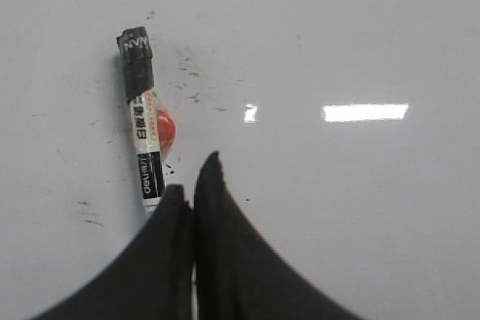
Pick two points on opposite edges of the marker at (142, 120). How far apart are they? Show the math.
Real size ≈ 1.6 cm
Edges: (131, 122), (157, 118)
Size in pixels = sqrt((157 - 131)^2 + (122 - 118)^2) = 26 px
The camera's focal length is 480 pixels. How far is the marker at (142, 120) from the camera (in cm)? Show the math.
Distance from the camera = focal length * real size / size in pixels = 480 * 1.6 / 26 = 29.5 cm
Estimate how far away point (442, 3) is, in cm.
32.8
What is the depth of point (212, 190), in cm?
10.9
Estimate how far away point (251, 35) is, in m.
0.326
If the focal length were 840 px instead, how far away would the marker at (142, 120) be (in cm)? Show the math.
Distance from the camera = focal length * real size / size in pixels = 840 * 1.6 / 26 = 51.7 cm
